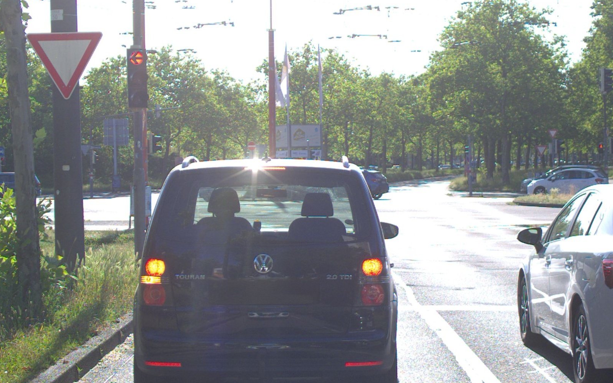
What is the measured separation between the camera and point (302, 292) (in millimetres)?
8035

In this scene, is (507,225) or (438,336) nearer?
(438,336)

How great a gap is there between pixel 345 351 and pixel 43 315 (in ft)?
14.9

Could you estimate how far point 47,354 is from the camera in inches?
394

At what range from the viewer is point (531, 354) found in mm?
11166

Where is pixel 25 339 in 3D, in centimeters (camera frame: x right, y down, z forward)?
(-226, 118, 1052)

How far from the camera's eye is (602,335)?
859 cm

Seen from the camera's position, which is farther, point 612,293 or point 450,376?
point 450,376

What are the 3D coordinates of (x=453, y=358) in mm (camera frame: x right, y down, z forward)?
(1213, 1370, 10831)

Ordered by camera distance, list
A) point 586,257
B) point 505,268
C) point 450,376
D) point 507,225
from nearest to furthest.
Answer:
point 586,257 < point 450,376 < point 505,268 < point 507,225

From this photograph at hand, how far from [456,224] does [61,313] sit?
93.9 ft

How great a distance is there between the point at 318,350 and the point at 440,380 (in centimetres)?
214

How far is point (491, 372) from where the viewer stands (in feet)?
33.4

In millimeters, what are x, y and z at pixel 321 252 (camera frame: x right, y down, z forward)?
(92, 367, 8016)

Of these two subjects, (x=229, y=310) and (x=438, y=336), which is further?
(x=438, y=336)

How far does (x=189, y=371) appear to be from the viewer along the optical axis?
8015mm

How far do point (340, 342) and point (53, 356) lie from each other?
2890 millimetres

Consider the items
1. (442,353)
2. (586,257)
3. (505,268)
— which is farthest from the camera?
(505,268)

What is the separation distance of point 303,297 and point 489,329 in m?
5.35

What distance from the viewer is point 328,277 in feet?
26.1

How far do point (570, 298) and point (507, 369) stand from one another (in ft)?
3.01

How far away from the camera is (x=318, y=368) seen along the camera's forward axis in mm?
7958

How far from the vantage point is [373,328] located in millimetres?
8023
